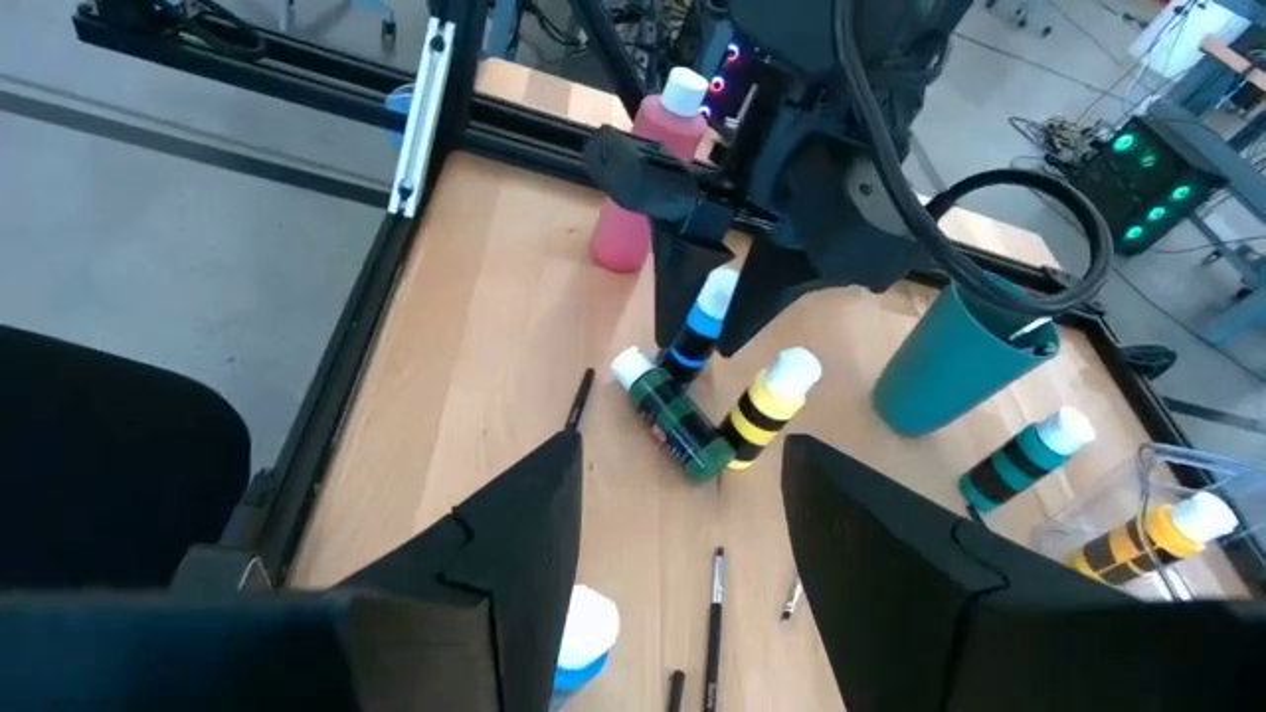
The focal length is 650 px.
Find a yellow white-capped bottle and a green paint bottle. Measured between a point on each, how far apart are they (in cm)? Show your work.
Yellow white-capped bottle: at (772, 402), depth ≈ 38.9 cm
Green paint bottle: at (683, 428), depth ≈ 41.3 cm
Difference in the image plane ≈ 5.5 cm
Depth difference = 41.3 - 38.9 = 2.4 cm
Distance = √(difference in the image plane² + depth difference²) = √(5.5² + 2.4²) = 6.0 cm
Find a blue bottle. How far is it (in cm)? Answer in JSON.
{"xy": [590, 629], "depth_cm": 23.9}
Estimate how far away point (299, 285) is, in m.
1.45
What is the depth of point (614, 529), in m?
0.38
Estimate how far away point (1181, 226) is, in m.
3.29
